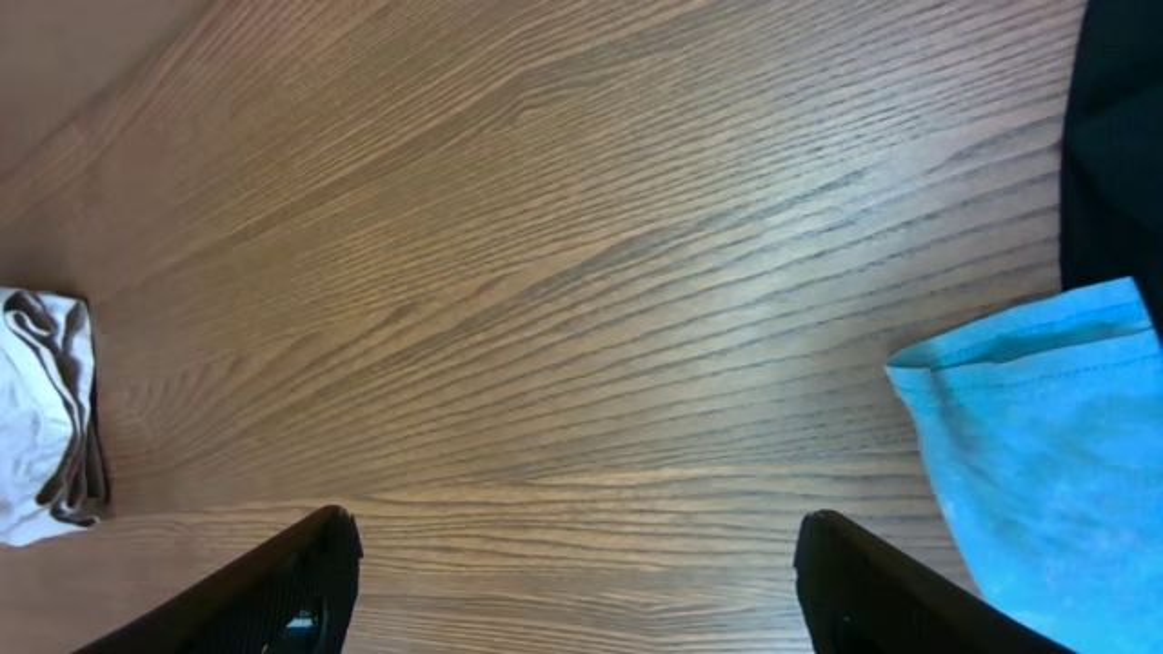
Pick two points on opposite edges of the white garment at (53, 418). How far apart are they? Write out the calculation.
Actual span ≈ 24.0 cm
Edges: (53, 295), (53, 535)
Span in pixels = 535 - 295 = 240 px
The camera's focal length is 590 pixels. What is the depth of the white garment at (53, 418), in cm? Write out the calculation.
Depth = focal length · actual span / span in pixels = 590 · 24.0 / 240 = 59.0 cm
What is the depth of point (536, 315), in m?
0.33
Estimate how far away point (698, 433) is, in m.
0.29
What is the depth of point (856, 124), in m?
0.24
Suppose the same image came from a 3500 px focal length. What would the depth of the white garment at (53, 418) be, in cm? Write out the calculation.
Depth = focal length · actual span / span in pixels = 3500 · 24.0 / 240 = 350.0 cm
